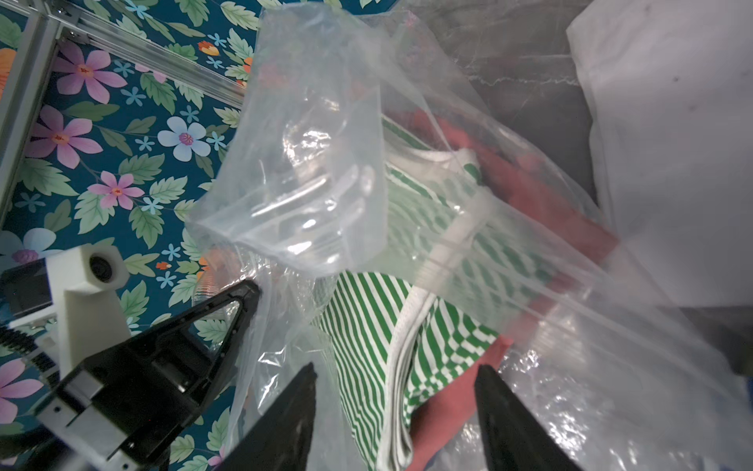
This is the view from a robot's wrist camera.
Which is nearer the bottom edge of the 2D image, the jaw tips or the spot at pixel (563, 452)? The spot at pixel (563, 452).
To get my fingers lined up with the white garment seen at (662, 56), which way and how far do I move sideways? Right by 13.6 cm.
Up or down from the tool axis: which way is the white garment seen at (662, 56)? Up.
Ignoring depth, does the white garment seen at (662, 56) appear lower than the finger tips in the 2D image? No.
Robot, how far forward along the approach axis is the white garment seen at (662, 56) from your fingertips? About 9.1 cm.
